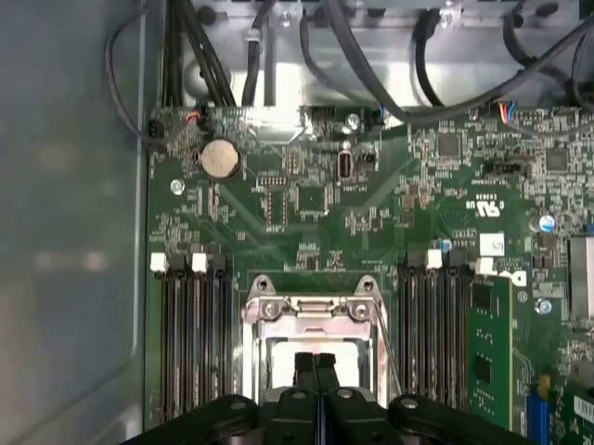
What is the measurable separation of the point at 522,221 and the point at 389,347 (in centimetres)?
9.8

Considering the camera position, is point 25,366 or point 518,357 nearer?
point 25,366

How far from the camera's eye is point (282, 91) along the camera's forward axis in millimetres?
214

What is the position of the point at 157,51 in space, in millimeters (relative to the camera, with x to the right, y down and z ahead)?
(-79, -101, 210)

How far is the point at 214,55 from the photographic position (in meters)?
0.210

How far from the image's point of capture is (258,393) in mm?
191

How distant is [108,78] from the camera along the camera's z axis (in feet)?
0.525

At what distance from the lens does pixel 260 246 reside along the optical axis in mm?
196

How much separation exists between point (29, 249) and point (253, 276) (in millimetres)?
104

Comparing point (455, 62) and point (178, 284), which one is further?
point (455, 62)

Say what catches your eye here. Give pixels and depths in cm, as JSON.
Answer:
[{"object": "small white sticker", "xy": [491, 244], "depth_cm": 19.4}]

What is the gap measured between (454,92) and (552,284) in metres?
0.118

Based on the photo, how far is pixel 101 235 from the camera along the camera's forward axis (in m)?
0.159

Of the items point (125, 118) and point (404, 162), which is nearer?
point (125, 118)

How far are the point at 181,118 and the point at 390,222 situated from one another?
0.126 metres

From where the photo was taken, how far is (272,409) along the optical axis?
11.0 centimetres

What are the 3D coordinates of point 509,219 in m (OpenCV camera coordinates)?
(0.114, -0.004, 0.195)

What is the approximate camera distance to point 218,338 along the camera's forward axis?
19.3 cm
